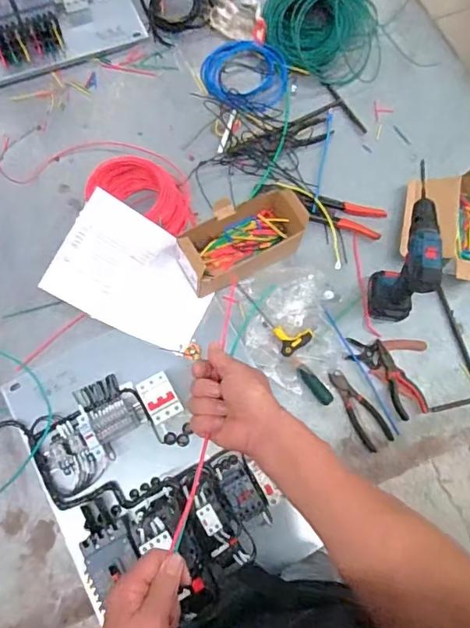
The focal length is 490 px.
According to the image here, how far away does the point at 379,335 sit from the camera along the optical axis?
936mm

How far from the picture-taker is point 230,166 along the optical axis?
3.344 feet

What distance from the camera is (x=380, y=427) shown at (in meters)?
0.87

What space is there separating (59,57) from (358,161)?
2.294ft

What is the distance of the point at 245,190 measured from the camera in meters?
1.01

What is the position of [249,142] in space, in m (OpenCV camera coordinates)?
(0.029, -0.359, 1.032)

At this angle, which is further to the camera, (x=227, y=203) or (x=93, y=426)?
(x=227, y=203)

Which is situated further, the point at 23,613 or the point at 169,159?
the point at 169,159

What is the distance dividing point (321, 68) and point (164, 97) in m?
0.35

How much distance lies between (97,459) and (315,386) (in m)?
0.40

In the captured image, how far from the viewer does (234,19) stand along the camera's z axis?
1132 millimetres

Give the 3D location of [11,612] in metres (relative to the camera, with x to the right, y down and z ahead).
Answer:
(-0.357, 0.474, 0.772)

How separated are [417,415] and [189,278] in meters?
0.48

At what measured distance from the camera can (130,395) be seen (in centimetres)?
86.0

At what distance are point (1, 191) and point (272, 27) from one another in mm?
684

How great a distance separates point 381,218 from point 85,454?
704mm

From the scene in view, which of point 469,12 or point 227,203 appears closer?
point 227,203

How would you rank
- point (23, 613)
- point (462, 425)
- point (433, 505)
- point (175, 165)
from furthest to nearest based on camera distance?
point (433, 505) → point (175, 165) → point (462, 425) → point (23, 613)

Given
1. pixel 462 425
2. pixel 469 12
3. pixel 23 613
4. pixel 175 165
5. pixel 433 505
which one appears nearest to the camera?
pixel 23 613

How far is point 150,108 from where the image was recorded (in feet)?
3.49

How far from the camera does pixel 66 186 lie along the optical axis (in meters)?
1.01

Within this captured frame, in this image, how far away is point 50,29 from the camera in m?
1.07

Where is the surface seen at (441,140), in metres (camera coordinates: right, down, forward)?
(0.425, -0.359, 1.033)
